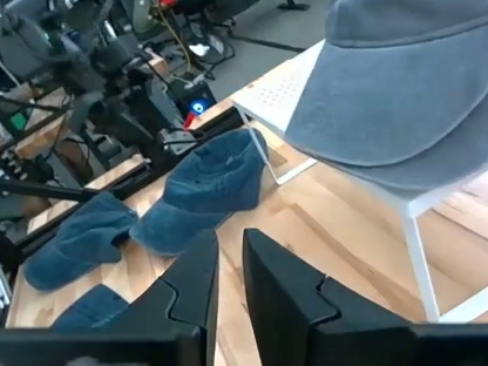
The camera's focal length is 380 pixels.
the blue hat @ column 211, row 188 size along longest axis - 232 mm
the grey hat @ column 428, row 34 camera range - 215 mm
